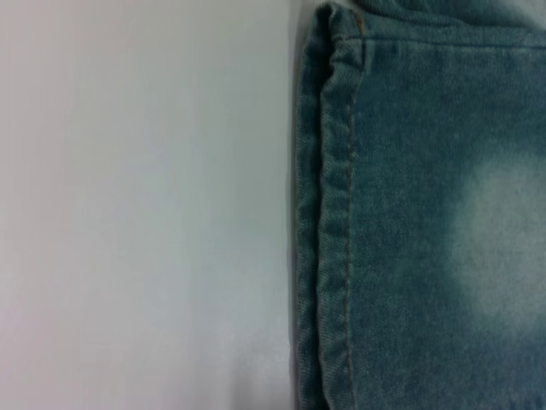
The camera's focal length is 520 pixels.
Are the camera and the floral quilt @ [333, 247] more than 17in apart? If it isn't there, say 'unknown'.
unknown
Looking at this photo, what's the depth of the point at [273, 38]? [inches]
7.0in
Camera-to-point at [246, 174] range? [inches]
6.7in
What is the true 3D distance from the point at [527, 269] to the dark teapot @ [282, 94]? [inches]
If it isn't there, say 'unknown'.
unknown
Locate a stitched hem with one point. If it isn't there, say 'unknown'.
[328, 222]
